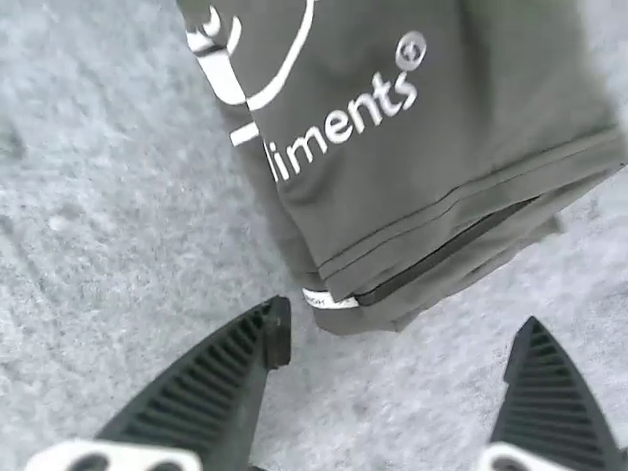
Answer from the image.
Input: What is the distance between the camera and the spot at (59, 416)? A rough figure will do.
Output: Approximately 0.25 m
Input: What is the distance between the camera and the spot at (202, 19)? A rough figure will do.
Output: Approximately 0.18 m
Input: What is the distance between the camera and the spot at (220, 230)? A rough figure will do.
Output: Approximately 0.23 m
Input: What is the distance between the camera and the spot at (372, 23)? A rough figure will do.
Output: Approximately 0.19 m
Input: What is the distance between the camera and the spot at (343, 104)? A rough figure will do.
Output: Approximately 0.20 m
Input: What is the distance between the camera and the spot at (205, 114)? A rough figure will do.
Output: Approximately 0.22 m
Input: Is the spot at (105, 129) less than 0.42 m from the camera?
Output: Yes
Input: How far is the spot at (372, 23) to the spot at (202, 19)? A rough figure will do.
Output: Approximately 0.07 m
